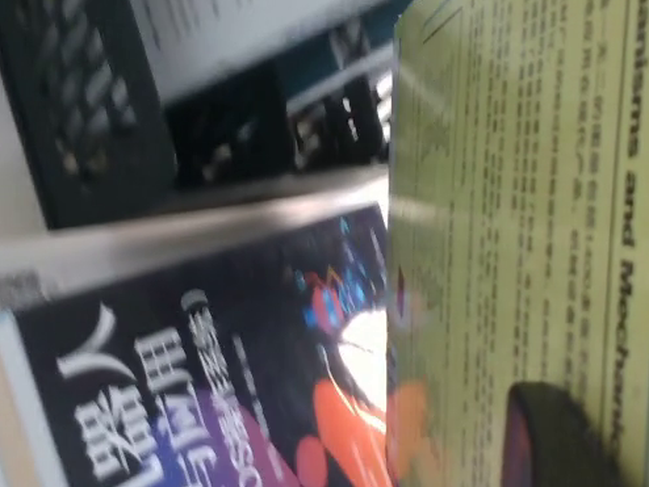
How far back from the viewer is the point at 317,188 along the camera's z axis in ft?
1.506

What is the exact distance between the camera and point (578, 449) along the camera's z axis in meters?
0.089

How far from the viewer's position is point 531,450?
0.301 ft

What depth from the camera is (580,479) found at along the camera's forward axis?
8.3cm

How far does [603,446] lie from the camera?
10.0 centimetres

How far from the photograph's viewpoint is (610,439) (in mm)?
97

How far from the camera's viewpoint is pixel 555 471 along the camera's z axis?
0.279ft

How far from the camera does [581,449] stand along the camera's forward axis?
0.293 ft
